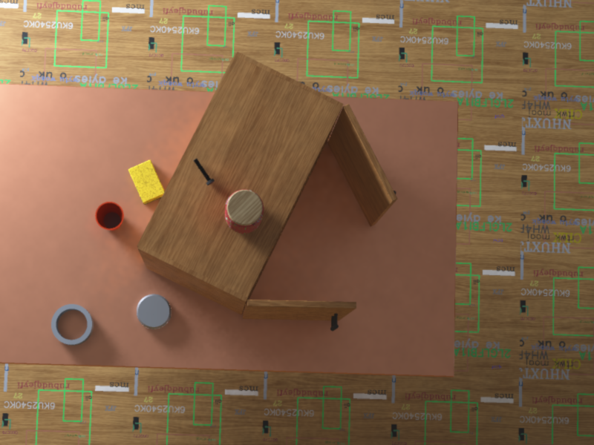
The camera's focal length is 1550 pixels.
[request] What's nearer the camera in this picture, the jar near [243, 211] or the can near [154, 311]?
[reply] The jar.
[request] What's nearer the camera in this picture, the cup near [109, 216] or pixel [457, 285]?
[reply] The cup near [109, 216].
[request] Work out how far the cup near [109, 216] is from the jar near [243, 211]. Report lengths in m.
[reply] 0.69 meters.
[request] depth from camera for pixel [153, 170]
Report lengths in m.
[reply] 3.83 meters.
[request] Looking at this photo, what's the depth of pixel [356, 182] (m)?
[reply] 3.75 meters.
